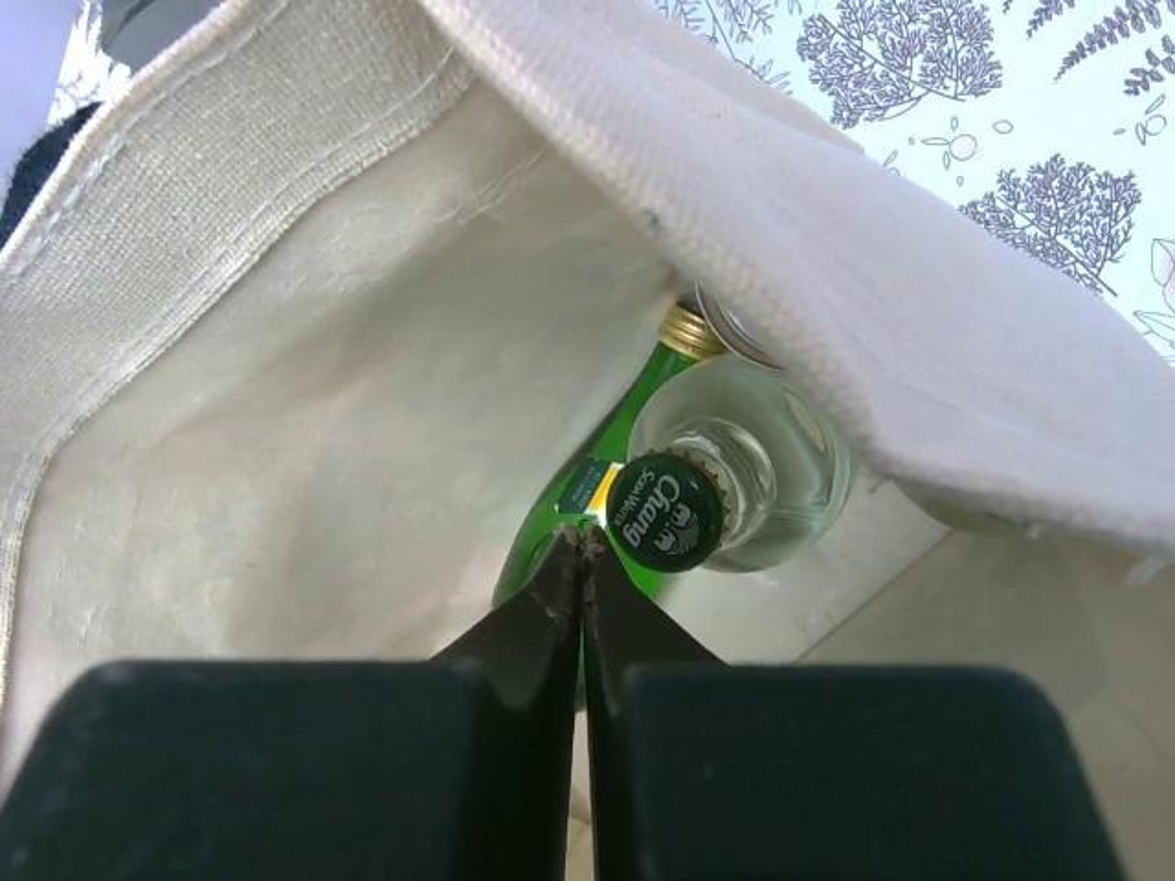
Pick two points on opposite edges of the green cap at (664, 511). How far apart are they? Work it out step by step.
Physical size ~ 2.6 cm
Edges: (622, 469), (708, 555)
Apparent size = sqrt((708 - 622)**2 + (555 - 469)**2) = 122 px
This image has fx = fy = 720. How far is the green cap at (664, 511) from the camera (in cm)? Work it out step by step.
Depth = focal length * physical size / apparent size = 720 * 2.6 / 122 = 15.3 cm
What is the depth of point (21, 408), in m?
0.12
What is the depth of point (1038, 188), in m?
0.26
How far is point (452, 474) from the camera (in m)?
0.28
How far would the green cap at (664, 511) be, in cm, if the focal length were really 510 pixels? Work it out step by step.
Depth = focal length * physical size / apparent size = 510 * 2.6 / 122 = 10.9 cm
